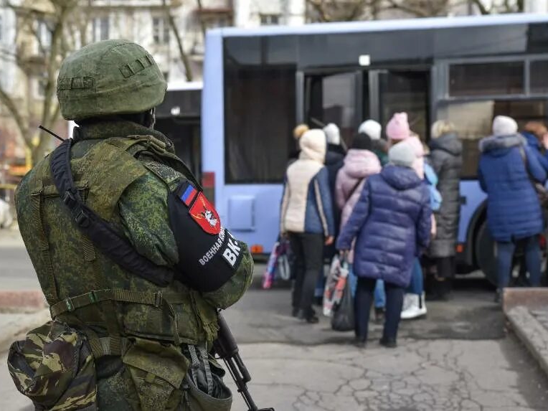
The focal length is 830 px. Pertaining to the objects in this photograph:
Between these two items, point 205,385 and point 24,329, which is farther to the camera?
point 24,329

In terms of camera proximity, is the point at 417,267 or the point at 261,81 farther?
the point at 261,81

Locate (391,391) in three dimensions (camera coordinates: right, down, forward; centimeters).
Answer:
(78, 124, 554)

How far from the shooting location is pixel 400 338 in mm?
7204

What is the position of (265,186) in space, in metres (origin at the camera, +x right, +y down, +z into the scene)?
(-0.11, -0.22, 9.91)

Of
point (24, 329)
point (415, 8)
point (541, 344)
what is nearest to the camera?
point (541, 344)

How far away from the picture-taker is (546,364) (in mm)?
5702

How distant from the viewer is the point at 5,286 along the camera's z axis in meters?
11.0

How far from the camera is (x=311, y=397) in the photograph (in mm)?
5406

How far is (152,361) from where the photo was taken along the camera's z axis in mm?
2241

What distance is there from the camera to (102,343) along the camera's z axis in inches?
89.5

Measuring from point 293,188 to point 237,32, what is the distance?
2.99m

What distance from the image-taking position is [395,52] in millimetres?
9762

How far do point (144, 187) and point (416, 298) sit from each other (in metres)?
6.04

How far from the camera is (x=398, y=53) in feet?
32.0

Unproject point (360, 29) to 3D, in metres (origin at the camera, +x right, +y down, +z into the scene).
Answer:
(1.02, -2.09, 9.84)

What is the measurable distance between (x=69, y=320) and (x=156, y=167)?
506 mm

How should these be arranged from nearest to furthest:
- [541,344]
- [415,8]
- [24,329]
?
[541,344]
[24,329]
[415,8]

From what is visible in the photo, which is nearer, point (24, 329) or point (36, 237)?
point (36, 237)

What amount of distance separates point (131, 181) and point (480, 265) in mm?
7723

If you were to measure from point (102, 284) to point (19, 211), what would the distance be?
0.36 meters

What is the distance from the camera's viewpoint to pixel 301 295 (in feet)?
26.4

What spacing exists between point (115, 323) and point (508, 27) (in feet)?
27.1
